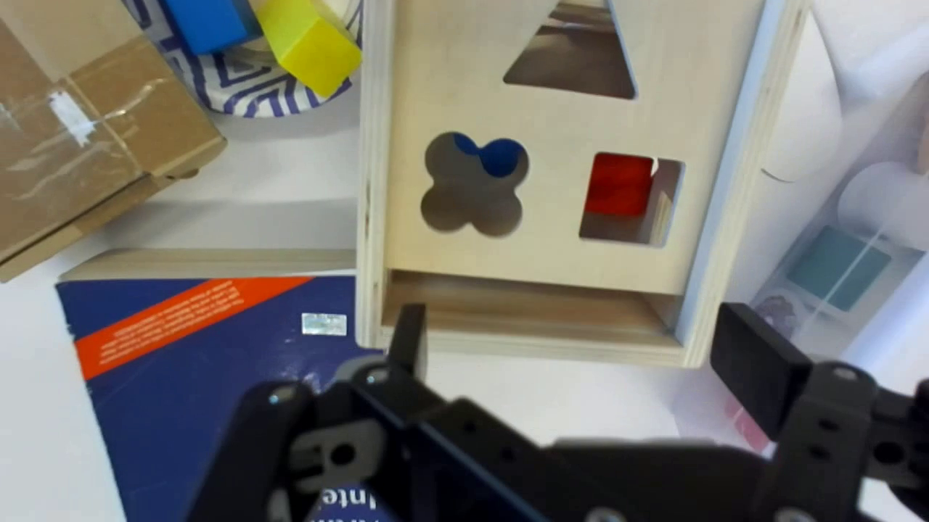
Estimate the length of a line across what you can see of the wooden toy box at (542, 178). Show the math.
Real span ≈ 13.8 cm
Edges: (362, 174), (751, 183)
Span in the image = √((751 − 362)² + (183 − 174)²) = 389 px
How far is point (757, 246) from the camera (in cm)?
34.8
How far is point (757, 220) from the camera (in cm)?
34.2
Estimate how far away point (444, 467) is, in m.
0.089
